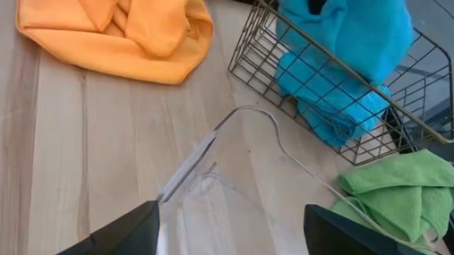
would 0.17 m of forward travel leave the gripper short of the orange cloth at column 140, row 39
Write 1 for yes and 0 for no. 1
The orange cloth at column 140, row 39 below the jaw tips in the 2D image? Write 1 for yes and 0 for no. 0.
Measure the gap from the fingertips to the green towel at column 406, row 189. It's 0.347 m.
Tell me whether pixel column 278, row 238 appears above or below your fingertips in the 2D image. In the 2D image, pixel column 278, row 238 is below the fingertips.
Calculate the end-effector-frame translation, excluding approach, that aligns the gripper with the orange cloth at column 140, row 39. Go 0.091 m left and 0.072 m up.
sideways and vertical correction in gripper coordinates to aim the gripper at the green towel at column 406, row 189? It's 0.240 m right and 0.102 m down.
